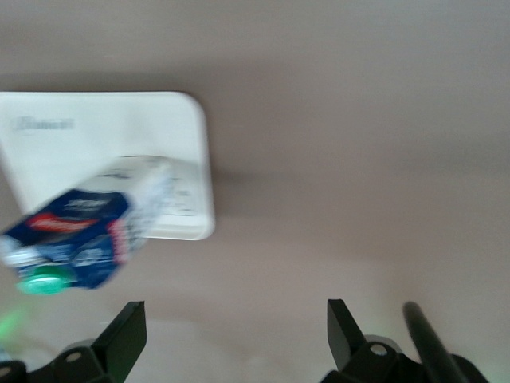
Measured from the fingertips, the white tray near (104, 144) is 0.348 m away.
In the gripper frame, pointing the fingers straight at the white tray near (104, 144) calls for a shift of 0.196 m left and 0.096 m up.
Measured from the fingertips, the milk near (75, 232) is 0.175 m away.
